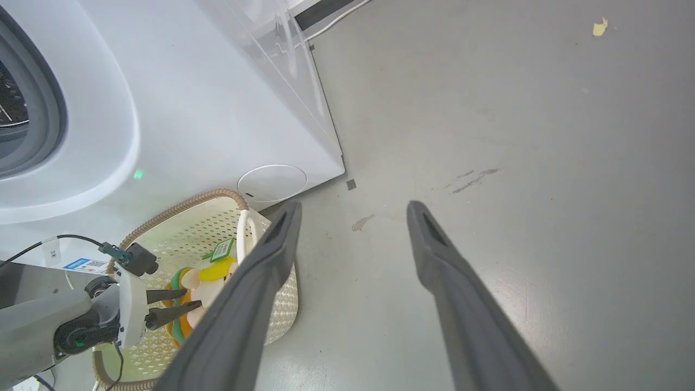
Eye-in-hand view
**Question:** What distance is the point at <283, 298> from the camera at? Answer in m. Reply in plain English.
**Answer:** The point at <283, 298> lies at roughly 0.377 m from the camera.

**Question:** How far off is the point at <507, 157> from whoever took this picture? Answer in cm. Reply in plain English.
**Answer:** The z-distance from the camera to the point at <507, 157> is 41.4 cm.

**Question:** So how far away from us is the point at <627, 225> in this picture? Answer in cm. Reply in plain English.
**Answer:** The distance from the camera to the point at <627, 225> is 32.4 cm.

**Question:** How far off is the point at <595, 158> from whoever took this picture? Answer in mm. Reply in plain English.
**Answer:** The z-distance from the camera to the point at <595, 158> is 366 mm.

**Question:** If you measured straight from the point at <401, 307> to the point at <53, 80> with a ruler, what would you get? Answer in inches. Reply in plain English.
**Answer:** Between the point at <401, 307> and the point at <53, 80>, the distance is 18.9 in.

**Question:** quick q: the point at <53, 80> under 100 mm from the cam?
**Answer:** no

